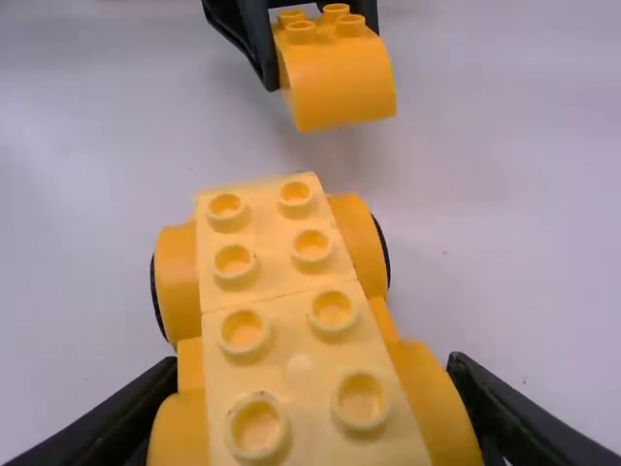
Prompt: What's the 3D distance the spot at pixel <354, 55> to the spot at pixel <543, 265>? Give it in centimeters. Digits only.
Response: 9.0

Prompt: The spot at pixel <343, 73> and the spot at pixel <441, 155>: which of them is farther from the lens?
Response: spot at pixel <441, 155>

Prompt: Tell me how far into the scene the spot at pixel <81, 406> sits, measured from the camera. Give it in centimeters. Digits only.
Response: 9.9

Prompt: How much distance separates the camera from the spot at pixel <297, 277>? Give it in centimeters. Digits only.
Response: 7.4

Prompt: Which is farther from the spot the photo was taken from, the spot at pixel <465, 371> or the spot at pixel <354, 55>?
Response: spot at pixel <354, 55>

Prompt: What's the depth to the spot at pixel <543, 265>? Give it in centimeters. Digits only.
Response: 12.3

